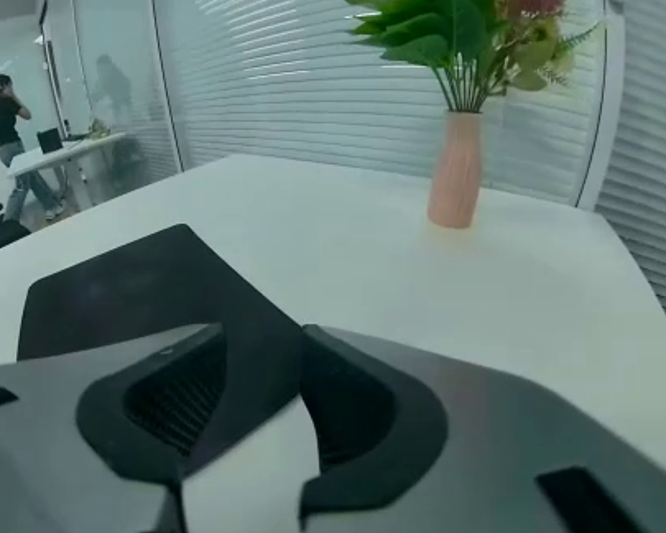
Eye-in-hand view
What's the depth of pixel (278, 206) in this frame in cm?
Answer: 35.0 centimeters
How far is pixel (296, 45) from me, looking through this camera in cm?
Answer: 37.6 centimeters
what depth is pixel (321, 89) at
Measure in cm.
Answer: 42.1 centimeters
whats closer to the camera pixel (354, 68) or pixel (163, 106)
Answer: pixel (354, 68)
